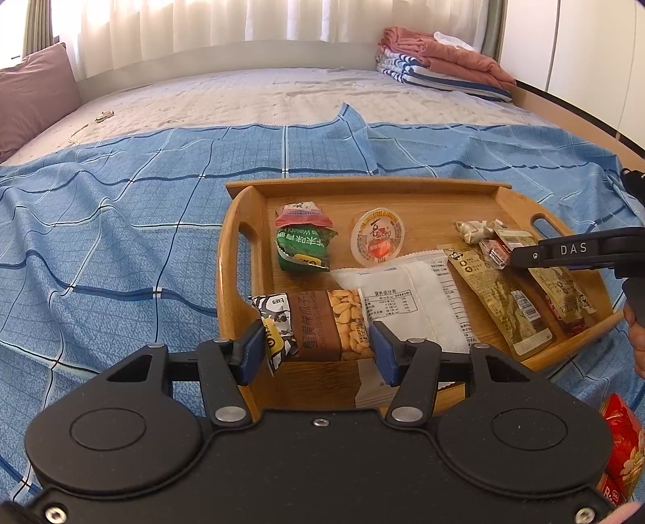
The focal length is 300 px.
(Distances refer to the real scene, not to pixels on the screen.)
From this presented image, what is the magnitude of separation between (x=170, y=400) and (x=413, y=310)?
0.143 meters

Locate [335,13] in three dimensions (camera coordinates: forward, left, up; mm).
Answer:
(1034, -65, 1079)

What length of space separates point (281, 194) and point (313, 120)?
0.333 meters

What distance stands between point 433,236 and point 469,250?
0.128 feet

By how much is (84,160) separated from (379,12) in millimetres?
1409

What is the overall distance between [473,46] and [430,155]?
56.86 inches

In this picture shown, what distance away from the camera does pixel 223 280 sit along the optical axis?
0.583ft

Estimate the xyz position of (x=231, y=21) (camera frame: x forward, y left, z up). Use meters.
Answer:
(1.000, 0.394, 1.032)

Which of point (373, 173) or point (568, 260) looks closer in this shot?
point (568, 260)

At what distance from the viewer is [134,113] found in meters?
0.683

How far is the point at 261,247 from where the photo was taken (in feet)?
0.786

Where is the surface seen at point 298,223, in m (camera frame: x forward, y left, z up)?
(0.234, 0.017, 0.024)

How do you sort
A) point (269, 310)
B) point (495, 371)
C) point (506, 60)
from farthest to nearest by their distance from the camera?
point (506, 60)
point (269, 310)
point (495, 371)

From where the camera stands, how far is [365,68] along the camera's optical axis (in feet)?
4.245

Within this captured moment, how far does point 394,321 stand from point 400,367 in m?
0.078

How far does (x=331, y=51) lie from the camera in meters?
1.196

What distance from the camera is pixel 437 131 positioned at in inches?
22.27

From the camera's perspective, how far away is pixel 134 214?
11.36 inches

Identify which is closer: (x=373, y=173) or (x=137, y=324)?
(x=137, y=324)

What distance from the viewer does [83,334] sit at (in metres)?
0.151

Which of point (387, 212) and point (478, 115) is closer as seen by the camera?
point (387, 212)

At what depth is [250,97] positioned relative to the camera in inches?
28.76

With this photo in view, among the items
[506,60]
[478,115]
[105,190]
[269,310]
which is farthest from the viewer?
[506,60]
